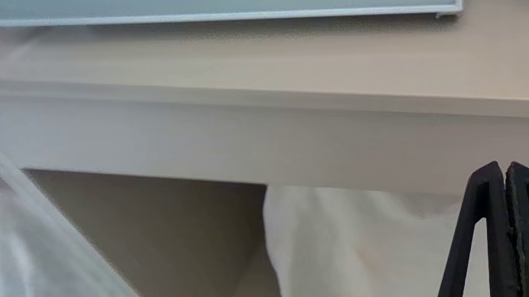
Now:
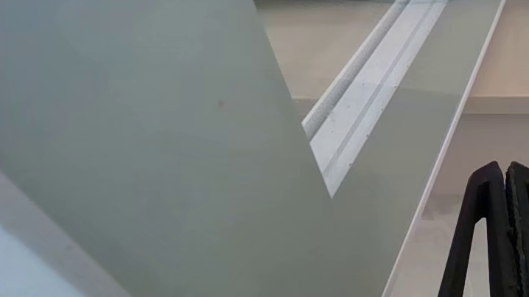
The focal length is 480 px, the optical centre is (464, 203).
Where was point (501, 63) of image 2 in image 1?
[502, 66]
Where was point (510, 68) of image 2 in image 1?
[511, 71]
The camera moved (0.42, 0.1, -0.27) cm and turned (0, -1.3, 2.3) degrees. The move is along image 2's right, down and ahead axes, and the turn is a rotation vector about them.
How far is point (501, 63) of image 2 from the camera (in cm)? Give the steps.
Same point in image 1: (502, 66)
Lens distortion: small
With the camera's turn undone = (502, 66) rotated by (0, 1.3, -2.3) degrees = (507, 64)
Parallax in x = 507 - 501 = 6 px, too small to triangulate
Depth ~ 34.0 cm
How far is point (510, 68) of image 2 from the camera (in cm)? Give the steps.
Same point in image 1: (511, 71)
Lens distortion: small
With the camera's turn undone = (511, 71) rotated by (0, 1.3, -2.3) degrees = (517, 69)
Parallax in x = 517 - 510 = 7 px, too small to triangulate
Depth ~ 33.5 cm
